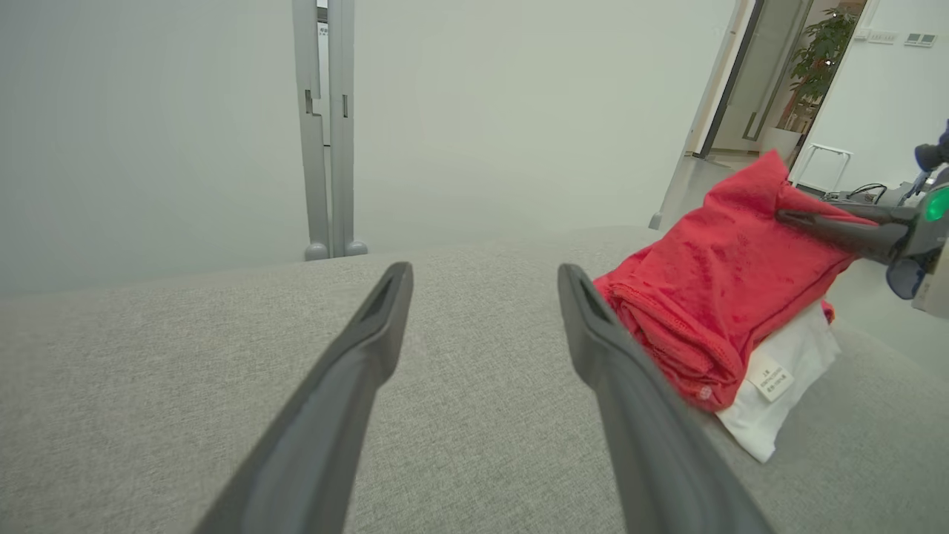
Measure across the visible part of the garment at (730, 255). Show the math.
True span: about 10.7 cm
Edges: (695, 210), (785, 323)
Span in the image = sqrt((785 - 695)^2 + (323 - 210)^2) = 144 px
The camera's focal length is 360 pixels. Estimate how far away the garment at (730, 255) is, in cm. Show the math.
Distance = focal length * true span / span in the image = 360 * 10.7 / 144 = 26.7 cm
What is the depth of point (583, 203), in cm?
95.3
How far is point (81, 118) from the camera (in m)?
0.44
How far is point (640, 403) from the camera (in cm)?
6.6
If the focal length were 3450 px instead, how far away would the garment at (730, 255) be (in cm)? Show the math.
Distance = focal length * true span / span in the image = 3450 * 10.7 / 144 = 256.4 cm
